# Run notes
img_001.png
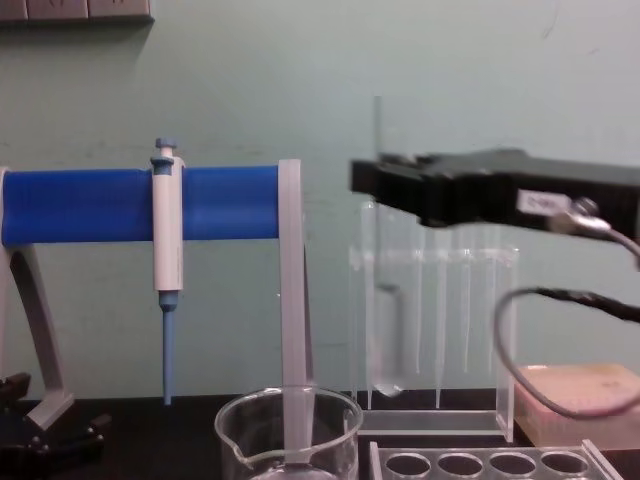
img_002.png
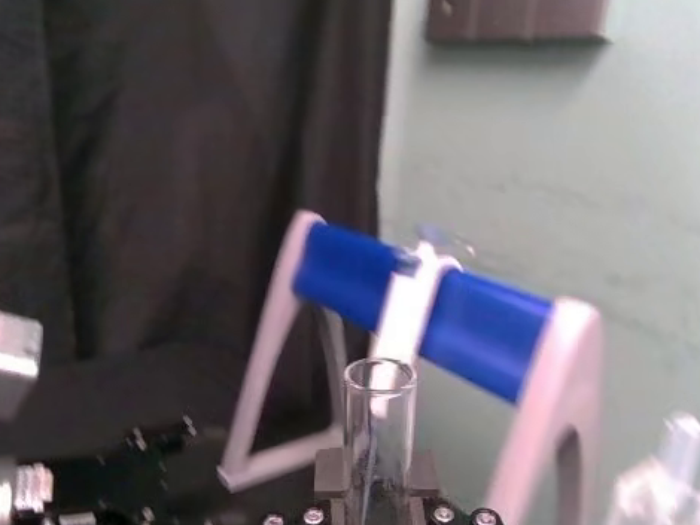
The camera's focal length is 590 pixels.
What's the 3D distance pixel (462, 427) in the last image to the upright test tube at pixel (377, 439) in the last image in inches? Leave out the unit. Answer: 35.1
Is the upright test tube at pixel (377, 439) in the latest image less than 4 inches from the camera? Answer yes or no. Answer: No
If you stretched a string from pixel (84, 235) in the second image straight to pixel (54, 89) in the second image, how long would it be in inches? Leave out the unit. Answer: 7.1
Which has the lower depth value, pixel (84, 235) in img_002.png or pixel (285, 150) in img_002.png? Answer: pixel (84, 235) in img_002.png
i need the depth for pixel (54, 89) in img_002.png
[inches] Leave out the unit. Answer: 26.5
